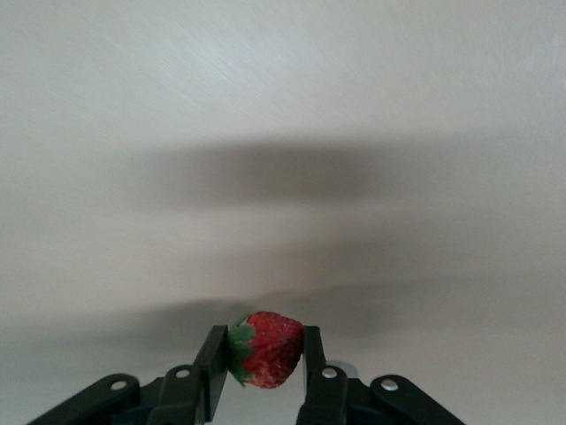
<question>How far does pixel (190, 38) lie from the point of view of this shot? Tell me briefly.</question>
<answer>The depth of pixel (190, 38) is 14.4 centimetres.</answer>
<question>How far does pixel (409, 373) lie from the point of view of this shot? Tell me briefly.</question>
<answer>The depth of pixel (409, 373) is 19.5 centimetres.</answer>
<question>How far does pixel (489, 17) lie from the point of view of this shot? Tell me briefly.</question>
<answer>The depth of pixel (489, 17) is 14.5 centimetres.</answer>
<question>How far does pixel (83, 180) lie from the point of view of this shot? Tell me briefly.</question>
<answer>The depth of pixel (83, 180) is 16.0 centimetres.</answer>
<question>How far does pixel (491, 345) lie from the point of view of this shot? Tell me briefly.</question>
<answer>The depth of pixel (491, 345) is 19.2 centimetres.</answer>
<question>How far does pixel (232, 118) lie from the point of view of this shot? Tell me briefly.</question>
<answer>The depth of pixel (232, 118) is 15.4 centimetres.</answer>
